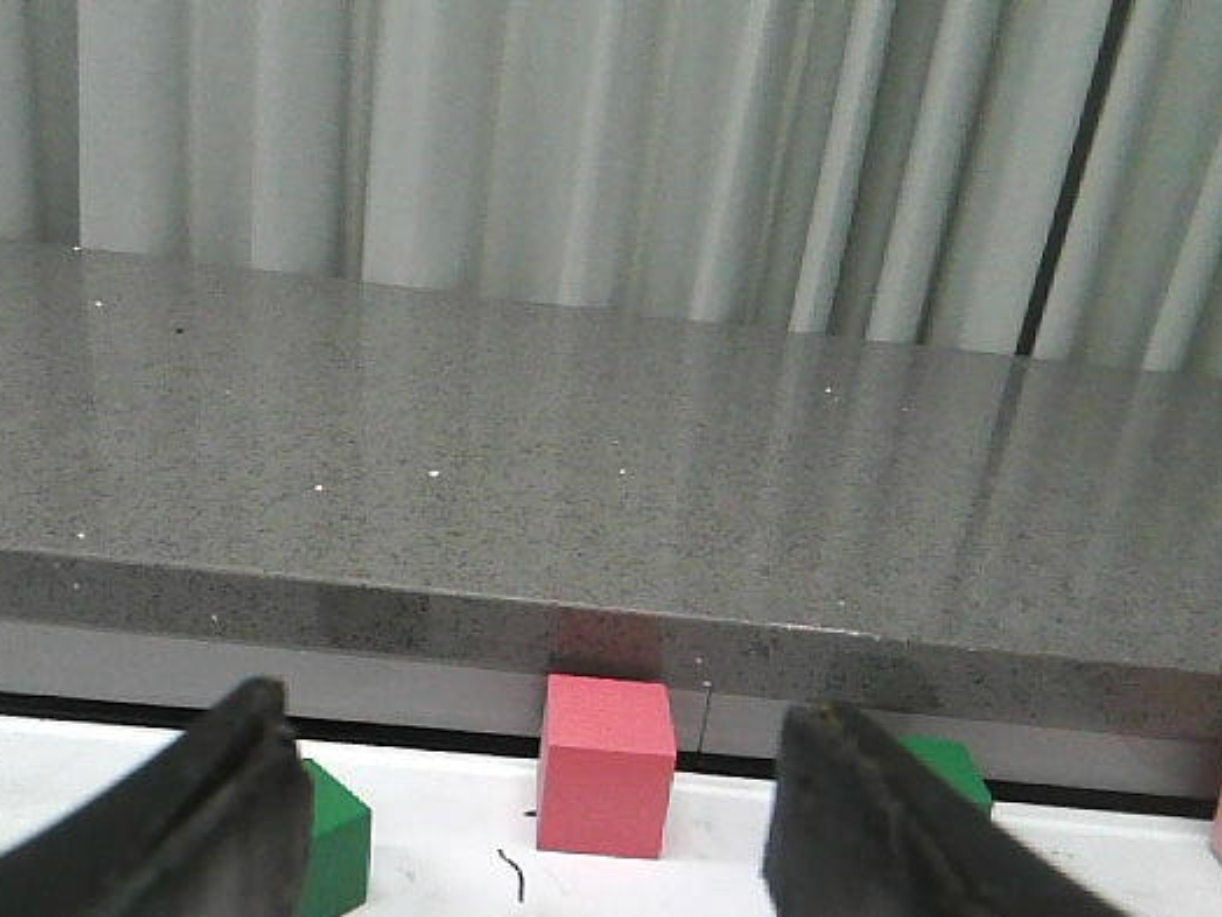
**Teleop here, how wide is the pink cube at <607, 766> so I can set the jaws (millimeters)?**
62 mm, roughly.

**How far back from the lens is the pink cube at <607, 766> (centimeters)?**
The pink cube at <607, 766> sits about 52.2 cm away.

